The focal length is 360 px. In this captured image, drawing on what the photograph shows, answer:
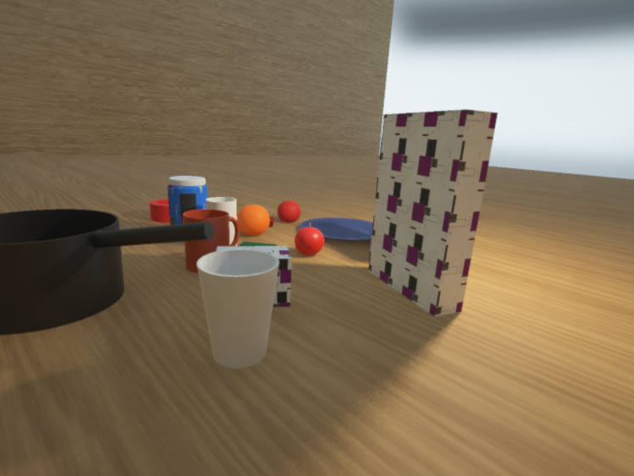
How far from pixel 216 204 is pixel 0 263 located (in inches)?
15.62

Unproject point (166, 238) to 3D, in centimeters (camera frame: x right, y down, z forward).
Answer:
(-18.4, 0.1, 43.6)

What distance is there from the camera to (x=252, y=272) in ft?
1.424

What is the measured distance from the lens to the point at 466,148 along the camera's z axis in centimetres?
46.9

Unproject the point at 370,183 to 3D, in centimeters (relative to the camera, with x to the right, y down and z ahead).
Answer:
(31.9, -32.9, 213.0)

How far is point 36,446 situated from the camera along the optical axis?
28.6 cm

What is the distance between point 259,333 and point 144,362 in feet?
0.438

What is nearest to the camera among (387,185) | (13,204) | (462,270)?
(462,270)

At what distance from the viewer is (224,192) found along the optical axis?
1.528 metres

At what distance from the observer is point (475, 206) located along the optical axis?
0.504 metres

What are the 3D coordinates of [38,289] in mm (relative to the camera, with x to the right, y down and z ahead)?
(-338, 62, 432)

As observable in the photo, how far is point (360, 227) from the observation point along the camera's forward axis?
40.64 inches

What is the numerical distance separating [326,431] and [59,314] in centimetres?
37.1

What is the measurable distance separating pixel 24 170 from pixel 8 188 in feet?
2.080

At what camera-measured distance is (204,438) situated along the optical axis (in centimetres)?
30.2

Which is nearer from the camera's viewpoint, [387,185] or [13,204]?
[387,185]

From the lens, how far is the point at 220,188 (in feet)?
5.286

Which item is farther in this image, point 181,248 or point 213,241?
point 181,248

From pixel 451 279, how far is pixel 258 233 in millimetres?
508

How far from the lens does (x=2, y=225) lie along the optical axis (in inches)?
21.22

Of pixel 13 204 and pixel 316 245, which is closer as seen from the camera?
pixel 316 245

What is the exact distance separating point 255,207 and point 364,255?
0.295 meters

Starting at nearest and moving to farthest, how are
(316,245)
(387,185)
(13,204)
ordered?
(387,185) < (316,245) < (13,204)
